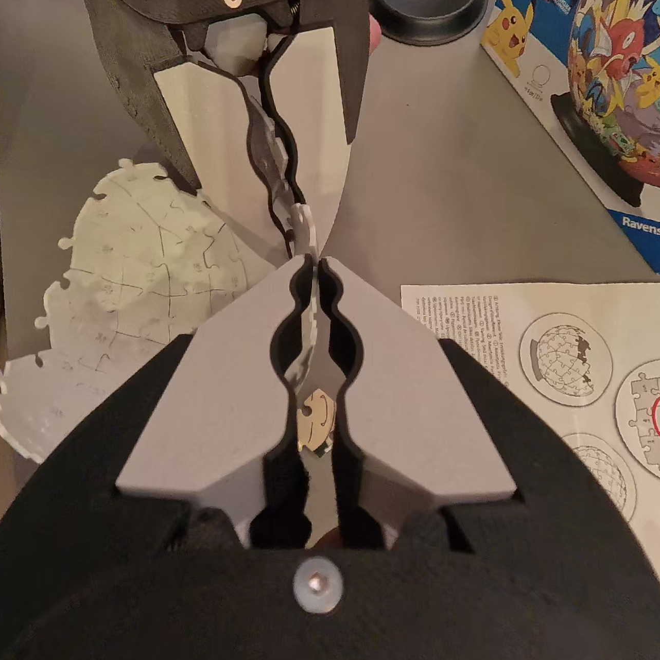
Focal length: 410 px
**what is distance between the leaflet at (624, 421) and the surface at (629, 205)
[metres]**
0.119 metres

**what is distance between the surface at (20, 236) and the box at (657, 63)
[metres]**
0.357 metres

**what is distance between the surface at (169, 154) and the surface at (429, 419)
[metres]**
0.127 metres

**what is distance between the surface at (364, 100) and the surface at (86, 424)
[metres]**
0.270 metres

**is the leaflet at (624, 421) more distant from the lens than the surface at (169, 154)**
Yep

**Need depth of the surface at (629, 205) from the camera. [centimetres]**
23.5 centimetres

